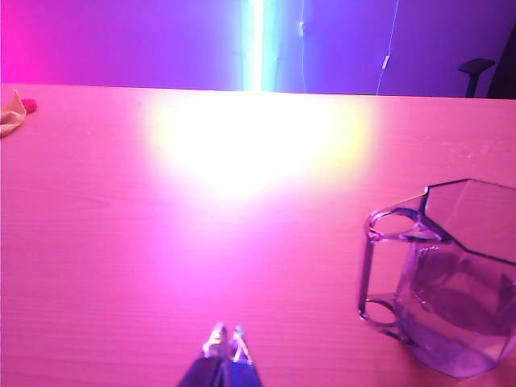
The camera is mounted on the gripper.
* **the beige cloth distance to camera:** 525 mm
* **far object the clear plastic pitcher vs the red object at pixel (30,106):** the red object
